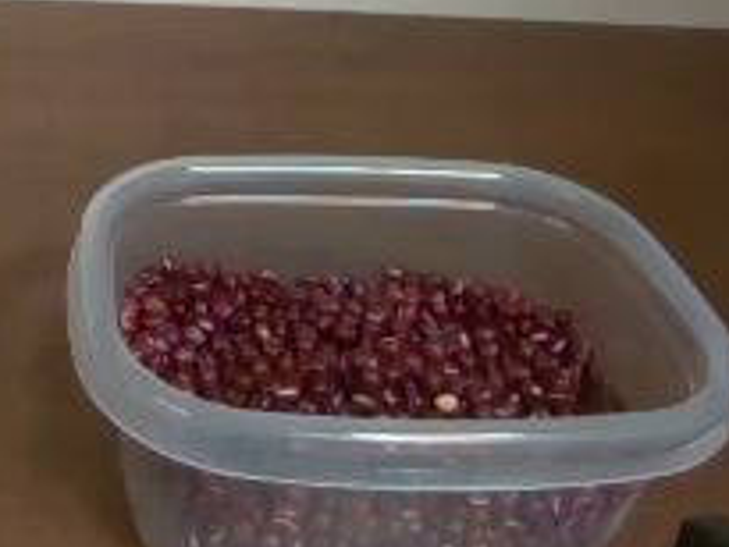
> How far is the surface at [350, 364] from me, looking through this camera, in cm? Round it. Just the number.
32
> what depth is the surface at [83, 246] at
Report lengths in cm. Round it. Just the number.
29
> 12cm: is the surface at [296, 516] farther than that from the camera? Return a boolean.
True
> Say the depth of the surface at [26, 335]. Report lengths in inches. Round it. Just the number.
15
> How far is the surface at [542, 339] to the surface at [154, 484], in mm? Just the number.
126
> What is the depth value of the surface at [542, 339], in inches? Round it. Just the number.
14
